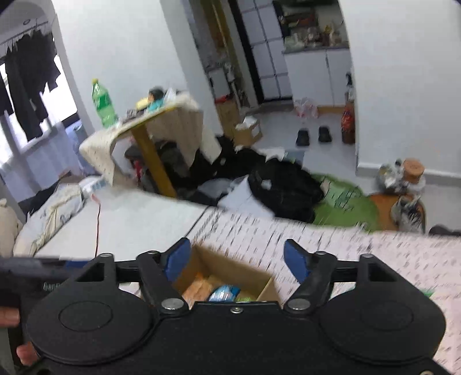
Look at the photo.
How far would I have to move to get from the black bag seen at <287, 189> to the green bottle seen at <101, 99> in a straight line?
96.1 cm
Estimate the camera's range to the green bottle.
73.0 cm
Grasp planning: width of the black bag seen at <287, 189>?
38.3 cm
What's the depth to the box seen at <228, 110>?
185.7 cm
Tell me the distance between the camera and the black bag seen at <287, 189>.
103.4 cm
